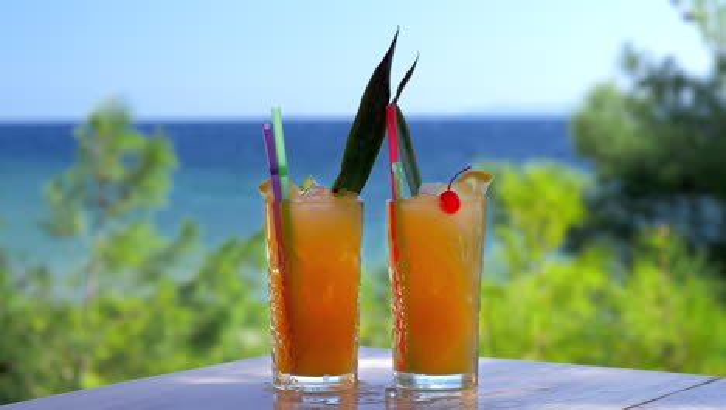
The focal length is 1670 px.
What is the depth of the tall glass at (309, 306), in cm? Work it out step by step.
Edges: (313, 196), (308, 391)
True span ≈ 14.5 cm
Span in pixels = √((313 − 308)² + (391 − 196)²) = 195 px
Distance = focal length × true span ÷ span in pixels = 1670 × 14.5 ÷ 195 = 124.2 cm
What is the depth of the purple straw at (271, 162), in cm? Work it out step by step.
Edges: (266, 124), (278, 201)
True span ≈ 5.8 cm
Span in pixels = √((278 − 266)² + (201 − 124)²) = 78 px
Distance = focal length × true span ÷ span in pixels = 1670 × 5.8 ÷ 78 = 124.2 cm
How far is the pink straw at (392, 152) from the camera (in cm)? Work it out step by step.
Edges: (390, 103), (396, 200)
True span ≈ 7.1 cm
Span in pixels = √((396 − 390)² + (200 − 103)²) = 97 px
Distance = focal length × true span ÷ span in pixels = 1670 × 7.1 ÷ 97 = 122.2 cm
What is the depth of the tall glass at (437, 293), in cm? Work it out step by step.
Edges: (431, 195), (424, 389)
True span ≈ 14.4 cm
Span in pixels = √((431 − 424)² + (389 − 195)²) = 194 px
Distance = focal length × true span ÷ span in pixels = 1670 × 14.4 ÷ 194 = 124.0 cm
